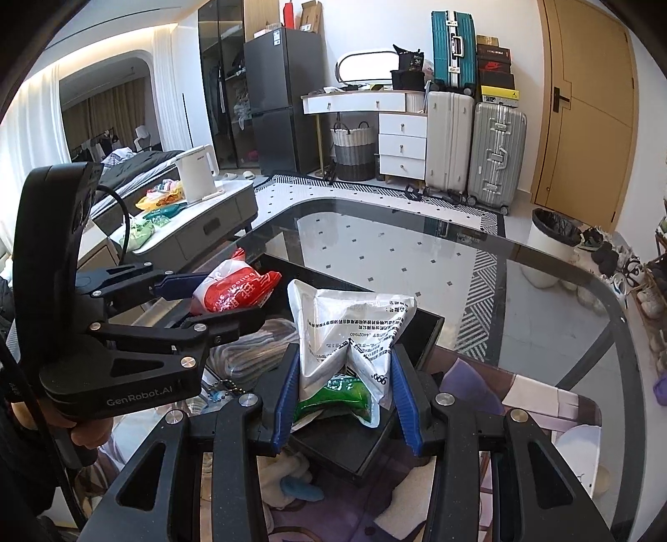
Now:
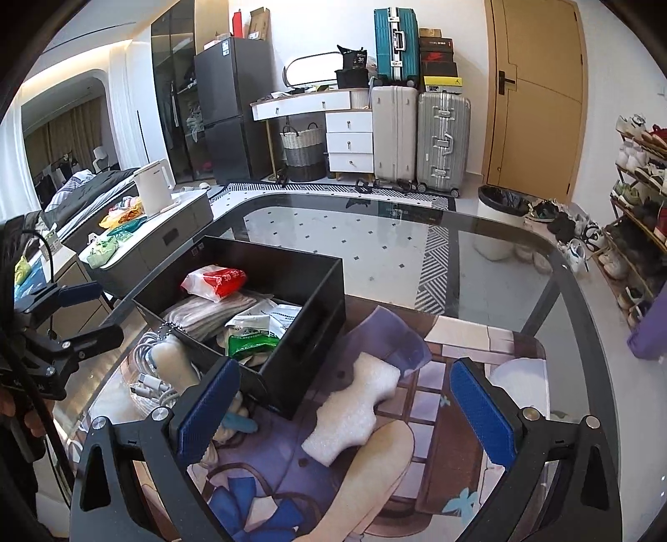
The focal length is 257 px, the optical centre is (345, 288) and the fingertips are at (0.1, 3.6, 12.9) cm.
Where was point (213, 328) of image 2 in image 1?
[269, 372]
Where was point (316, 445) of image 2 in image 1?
[391, 520]
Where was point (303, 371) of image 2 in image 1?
[378, 435]
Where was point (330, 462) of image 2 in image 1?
[402, 536]
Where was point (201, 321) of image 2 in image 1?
[254, 366]
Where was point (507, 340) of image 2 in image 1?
[573, 405]
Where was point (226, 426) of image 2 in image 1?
[287, 494]
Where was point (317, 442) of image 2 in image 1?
[392, 517]
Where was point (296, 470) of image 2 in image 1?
[361, 537]
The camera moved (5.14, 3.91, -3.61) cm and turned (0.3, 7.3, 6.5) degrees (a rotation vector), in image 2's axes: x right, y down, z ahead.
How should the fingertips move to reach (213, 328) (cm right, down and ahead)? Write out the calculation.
Match in image 1: (269, 372)
Lens distortion: significant, but it mostly cancels in the depth
Without the rotation = (269, 372) rotated by (-0.3, -7.3, -6.5) degrees = (242, 388)
Parallax in y = 388 - 328 = 60 px
Pixels from centre = 388 - 288 = 100 px
Depth = (focal length × move down - pixels from centre × move ahead) / parallax = (257 × 3.91 - 100 × (-3.61)) / 60 = (1004.87 - (-361)) / 60 = 1365.87 / 60 = 22.8 cm
Right of the camera ≈ -13.2 cm
Down from the camera ≈ 3.9 cm
From the fingertips = (right, down, depth) - fingertips = (-13.2, 3.9, 22.8) - (0.1, 3.6, 12.9) = (-13.3, 0.3, 9.9) cm
Between the fingers? no
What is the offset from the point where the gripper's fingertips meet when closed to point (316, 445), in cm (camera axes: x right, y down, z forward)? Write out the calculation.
Match in image 1: (391, 520)
Lens distortion: too large to triangulate
Estimated depth ≈ 14.6 cm
Right of the camera ≈ -2.0 cm
Down from the camera ≈ 10.4 cm
From the fingertips = (right, down, depth) - fingertips = (-2.0, 10.4, 14.6) - (0.1, 3.6, 12.9) = (-2.1, 6.8, 1.7) cm
Between the fingers? no
